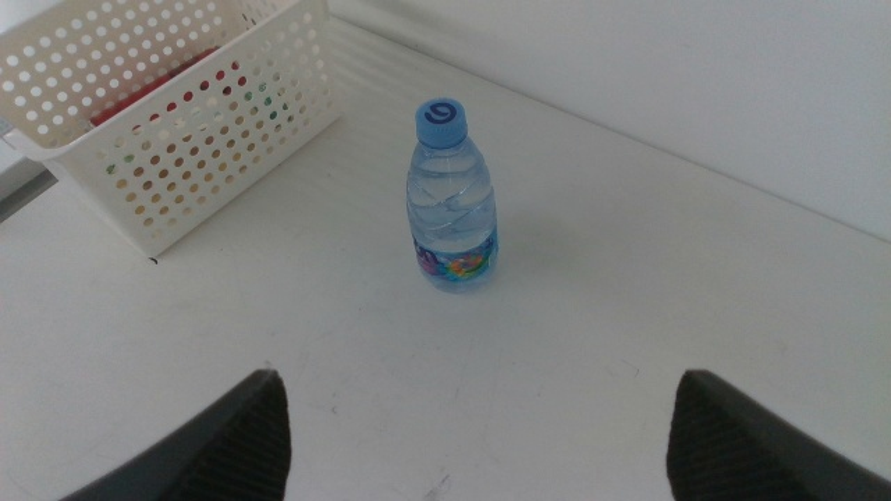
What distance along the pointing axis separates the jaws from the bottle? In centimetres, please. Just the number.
30.2

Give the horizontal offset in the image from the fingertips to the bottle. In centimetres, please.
left: 0.2

